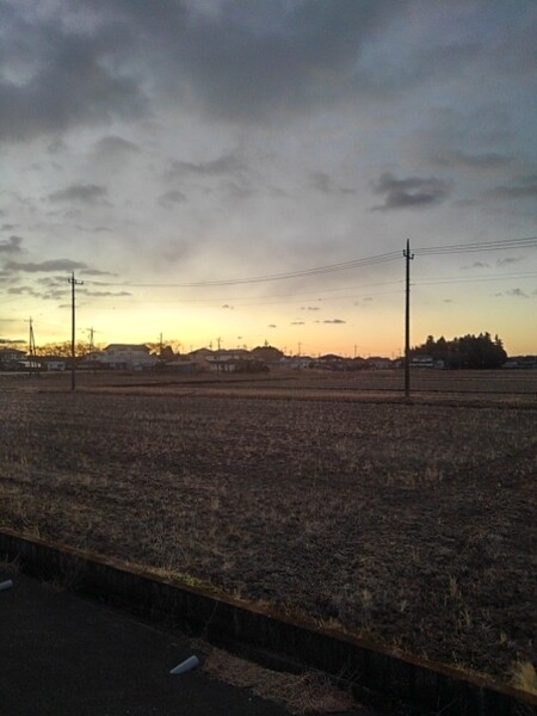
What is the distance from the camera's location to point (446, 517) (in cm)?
816

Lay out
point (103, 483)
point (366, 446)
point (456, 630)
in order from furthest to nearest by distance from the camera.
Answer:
point (366, 446) → point (103, 483) → point (456, 630)

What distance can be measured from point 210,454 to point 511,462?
6.67m

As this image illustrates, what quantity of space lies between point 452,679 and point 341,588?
1.88 metres

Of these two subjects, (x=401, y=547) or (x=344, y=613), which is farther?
(x=401, y=547)

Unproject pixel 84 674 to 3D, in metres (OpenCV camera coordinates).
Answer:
(-1.14, 1.96, 3.79)

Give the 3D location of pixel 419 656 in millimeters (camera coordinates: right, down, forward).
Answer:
(939, 1860, 3809)

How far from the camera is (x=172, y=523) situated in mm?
7473

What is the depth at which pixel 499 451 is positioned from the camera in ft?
48.8

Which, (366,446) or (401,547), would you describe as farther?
(366,446)

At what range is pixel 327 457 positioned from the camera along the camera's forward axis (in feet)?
44.7

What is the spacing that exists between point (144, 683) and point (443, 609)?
7.94 ft

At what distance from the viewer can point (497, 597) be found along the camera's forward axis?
5145 millimetres

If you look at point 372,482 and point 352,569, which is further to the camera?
point 372,482

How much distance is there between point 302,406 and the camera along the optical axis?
32188mm

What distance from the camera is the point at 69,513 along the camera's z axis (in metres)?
7.88

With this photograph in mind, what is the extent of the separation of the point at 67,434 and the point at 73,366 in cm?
3251

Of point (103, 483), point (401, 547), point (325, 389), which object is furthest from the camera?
point (325, 389)

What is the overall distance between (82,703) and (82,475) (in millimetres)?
7873

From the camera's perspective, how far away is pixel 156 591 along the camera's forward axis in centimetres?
488

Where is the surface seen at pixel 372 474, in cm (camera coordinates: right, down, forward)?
(195, 217, 1144)

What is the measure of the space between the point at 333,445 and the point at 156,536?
944cm

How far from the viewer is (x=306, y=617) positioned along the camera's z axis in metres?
4.45
